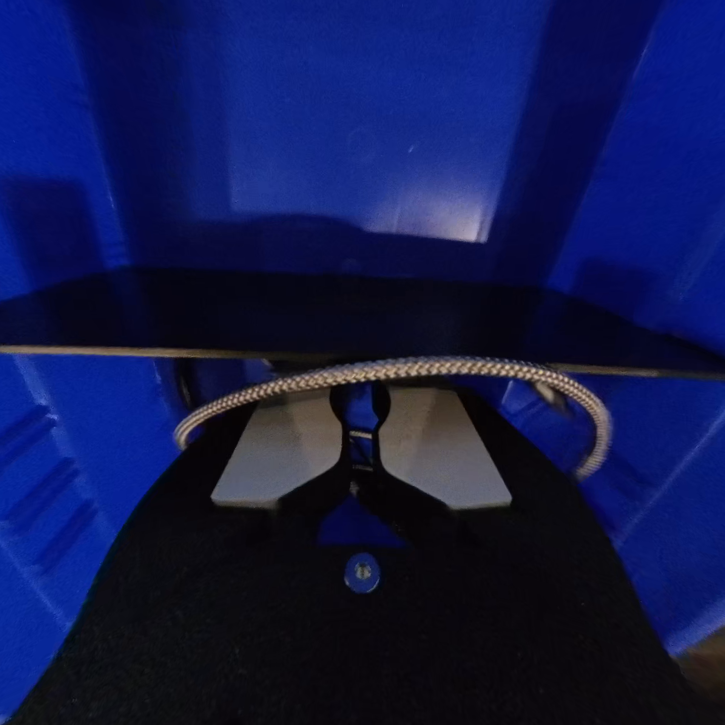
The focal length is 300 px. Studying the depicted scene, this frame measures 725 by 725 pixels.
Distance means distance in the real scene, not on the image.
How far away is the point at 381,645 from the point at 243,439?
5.1 cm

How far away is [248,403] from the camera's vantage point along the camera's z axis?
8.8 cm

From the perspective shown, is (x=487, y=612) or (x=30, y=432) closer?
(x=487, y=612)

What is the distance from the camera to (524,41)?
0.100 metres

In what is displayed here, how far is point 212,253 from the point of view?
0.126m

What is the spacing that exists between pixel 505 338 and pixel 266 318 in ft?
0.214

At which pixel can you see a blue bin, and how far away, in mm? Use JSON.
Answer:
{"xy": [353, 137], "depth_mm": 110}

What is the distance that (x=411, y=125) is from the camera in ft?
0.357

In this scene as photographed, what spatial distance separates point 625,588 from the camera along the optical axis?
50 mm

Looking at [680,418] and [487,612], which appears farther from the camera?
[680,418]

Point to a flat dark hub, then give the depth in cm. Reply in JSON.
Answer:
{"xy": [353, 313], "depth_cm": 9.2}

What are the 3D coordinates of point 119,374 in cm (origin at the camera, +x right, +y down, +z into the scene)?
(-10.2, 0.5, 12.7)

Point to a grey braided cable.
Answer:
[392, 370]

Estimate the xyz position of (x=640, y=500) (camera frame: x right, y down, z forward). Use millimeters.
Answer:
(92, 46, 100)

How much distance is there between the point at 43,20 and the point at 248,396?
0.402 feet

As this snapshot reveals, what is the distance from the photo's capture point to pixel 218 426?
8.0 centimetres

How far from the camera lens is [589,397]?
81mm

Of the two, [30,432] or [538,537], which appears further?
[30,432]

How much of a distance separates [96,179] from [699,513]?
8.59 inches

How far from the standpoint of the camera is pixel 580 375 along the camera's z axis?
4.70 inches
